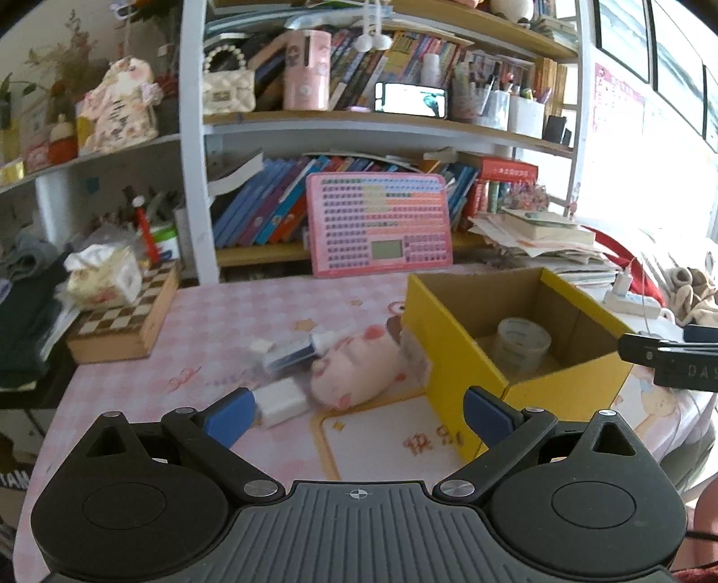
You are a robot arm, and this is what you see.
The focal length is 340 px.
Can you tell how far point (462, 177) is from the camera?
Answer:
78.1 cm
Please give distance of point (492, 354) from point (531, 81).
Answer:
77.1 cm
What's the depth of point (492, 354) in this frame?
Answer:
45.5 cm
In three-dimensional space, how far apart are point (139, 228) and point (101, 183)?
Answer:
33.6 cm
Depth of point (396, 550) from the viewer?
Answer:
4.4 cm
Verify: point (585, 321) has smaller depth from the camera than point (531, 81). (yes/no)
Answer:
yes
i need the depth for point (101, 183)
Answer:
68.2 cm
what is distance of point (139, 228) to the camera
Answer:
58.2 cm
